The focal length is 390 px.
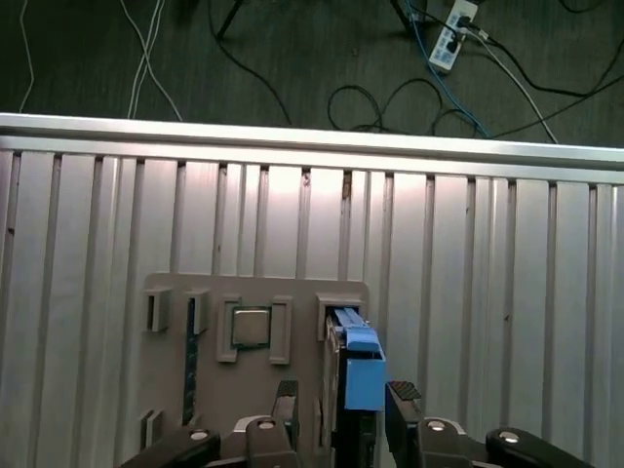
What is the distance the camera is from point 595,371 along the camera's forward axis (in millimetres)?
370

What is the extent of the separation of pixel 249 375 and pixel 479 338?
0.22m

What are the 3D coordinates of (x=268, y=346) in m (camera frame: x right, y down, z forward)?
(-0.038, 0.099, 0.355)

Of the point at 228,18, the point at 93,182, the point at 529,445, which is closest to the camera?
the point at 529,445

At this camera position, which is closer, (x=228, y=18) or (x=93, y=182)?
(x=93, y=182)

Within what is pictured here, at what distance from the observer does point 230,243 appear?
1.208ft

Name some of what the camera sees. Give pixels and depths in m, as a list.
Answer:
- floor [243,58]: 1.185 m
- white power strip [449,28]: 1.203 m

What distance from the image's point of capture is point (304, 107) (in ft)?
3.87

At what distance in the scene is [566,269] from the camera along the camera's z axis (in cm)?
37.4

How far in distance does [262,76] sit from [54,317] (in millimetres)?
1006

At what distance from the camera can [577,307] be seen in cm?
37.3

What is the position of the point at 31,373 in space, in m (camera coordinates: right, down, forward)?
(-0.259, 0.126, 0.357)

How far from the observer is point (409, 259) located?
372mm

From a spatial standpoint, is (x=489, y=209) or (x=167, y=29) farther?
(x=167, y=29)

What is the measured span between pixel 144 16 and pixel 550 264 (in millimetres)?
1317

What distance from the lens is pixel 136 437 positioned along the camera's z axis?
34.7 centimetres

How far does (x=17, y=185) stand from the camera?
365 mm

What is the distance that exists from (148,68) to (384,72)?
730mm
